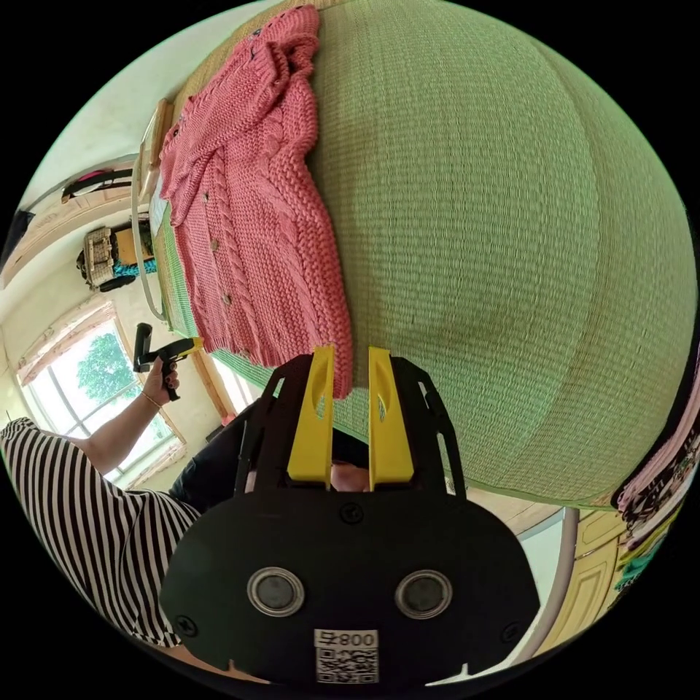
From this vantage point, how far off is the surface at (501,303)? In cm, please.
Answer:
12.0 centimetres.
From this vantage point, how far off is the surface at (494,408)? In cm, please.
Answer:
15.2 centimetres.
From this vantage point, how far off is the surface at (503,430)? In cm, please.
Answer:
15.3 centimetres.
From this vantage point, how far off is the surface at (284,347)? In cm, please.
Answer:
25.7 centimetres.
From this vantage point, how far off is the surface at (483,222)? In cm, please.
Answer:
10.3 centimetres.
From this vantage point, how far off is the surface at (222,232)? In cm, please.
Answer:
23.9 centimetres.
